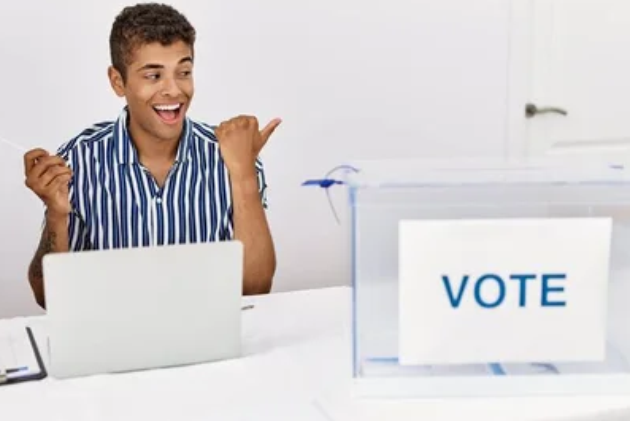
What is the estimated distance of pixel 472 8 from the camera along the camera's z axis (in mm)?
2894

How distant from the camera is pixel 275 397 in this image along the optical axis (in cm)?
114

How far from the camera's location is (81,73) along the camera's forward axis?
2.48 metres

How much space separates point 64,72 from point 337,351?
148cm

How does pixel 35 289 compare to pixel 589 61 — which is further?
pixel 589 61

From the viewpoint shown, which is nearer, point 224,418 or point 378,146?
point 224,418

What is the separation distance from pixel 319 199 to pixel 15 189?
925mm

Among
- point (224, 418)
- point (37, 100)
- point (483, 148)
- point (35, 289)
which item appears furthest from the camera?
point (483, 148)

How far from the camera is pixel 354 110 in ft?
9.15

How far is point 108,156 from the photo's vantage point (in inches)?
73.2

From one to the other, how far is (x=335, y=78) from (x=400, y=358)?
1.73m

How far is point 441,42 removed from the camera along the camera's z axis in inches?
113

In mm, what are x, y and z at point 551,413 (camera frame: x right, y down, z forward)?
(292, 251, 1084)

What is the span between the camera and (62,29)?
96.3 inches

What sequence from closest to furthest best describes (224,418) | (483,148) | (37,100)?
(224,418) → (37,100) → (483,148)

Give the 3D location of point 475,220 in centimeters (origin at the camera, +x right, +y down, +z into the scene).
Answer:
(20, 1, 111)

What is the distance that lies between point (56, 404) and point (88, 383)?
71mm

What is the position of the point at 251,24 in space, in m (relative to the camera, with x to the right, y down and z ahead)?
(-0.19, -0.55, 2.64)

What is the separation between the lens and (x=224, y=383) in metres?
1.19

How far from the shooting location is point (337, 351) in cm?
132

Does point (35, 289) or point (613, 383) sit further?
point (35, 289)

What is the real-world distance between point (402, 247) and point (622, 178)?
0.29 metres

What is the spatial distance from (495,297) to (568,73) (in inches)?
84.2
